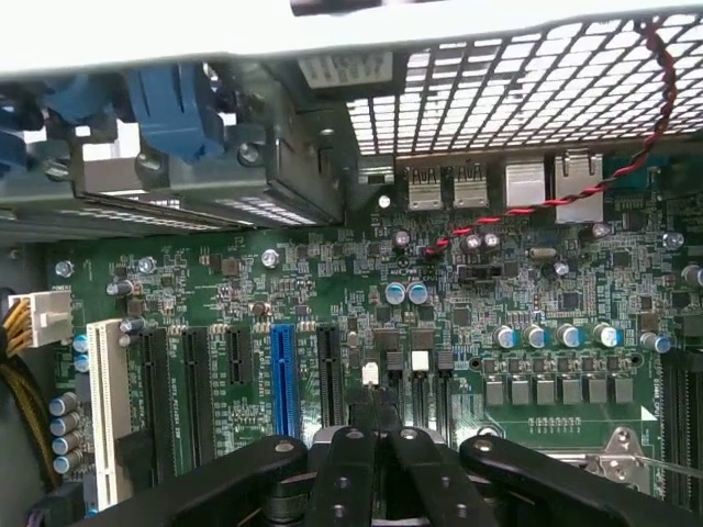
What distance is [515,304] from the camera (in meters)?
0.19

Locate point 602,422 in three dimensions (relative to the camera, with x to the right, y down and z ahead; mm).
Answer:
(108, 66, 183)

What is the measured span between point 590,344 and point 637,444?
0.05 metres

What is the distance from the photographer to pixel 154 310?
0.659 feet

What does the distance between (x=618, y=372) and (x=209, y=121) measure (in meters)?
0.19

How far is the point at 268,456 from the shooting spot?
95 mm

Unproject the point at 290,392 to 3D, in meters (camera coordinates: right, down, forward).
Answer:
(-0.026, 0.054, 0.187)

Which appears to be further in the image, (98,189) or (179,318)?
(179,318)

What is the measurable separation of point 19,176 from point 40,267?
0.481ft

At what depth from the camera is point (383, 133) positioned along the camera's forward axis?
12.7 cm

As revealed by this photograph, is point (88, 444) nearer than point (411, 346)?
No

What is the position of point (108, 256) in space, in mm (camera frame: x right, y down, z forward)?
(-115, -6, 203)

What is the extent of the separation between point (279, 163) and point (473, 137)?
76 mm

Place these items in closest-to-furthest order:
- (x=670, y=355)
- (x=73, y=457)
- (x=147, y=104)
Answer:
(x=147, y=104) < (x=670, y=355) < (x=73, y=457)

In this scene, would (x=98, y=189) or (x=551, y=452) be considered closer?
(x=98, y=189)

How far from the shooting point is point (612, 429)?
0.600 ft

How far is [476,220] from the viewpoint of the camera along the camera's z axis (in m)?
0.18

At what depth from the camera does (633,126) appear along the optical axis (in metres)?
0.13

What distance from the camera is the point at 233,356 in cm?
18.9

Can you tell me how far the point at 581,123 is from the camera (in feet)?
0.41

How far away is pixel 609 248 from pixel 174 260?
193mm

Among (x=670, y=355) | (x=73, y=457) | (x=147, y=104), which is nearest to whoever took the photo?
(x=147, y=104)

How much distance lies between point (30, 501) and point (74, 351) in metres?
0.07
